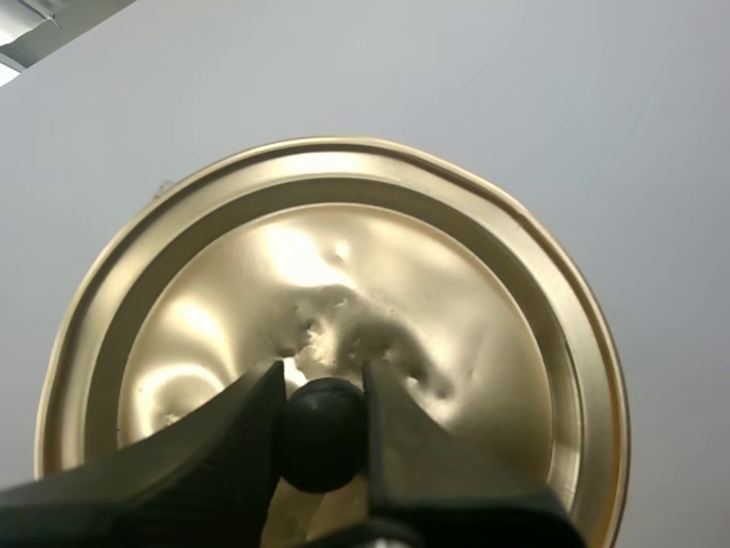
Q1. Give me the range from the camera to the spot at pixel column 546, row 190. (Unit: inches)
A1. 11.3 in

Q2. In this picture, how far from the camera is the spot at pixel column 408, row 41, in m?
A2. 0.321 m

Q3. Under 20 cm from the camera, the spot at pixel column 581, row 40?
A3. no

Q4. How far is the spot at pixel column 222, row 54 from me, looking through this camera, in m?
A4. 0.330 m

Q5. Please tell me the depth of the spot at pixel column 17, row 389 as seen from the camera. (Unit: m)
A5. 0.288 m

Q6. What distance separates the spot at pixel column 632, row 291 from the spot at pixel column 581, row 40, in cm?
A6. 18.1 cm

